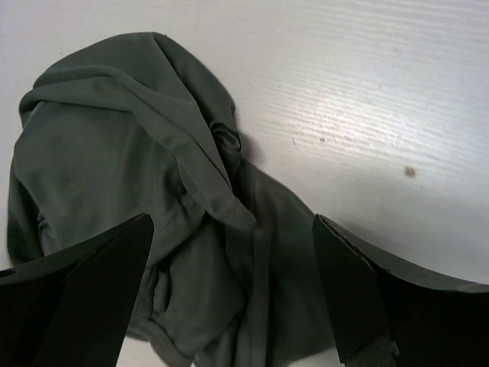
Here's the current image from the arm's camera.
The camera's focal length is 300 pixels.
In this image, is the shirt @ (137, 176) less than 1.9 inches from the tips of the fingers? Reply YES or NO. NO
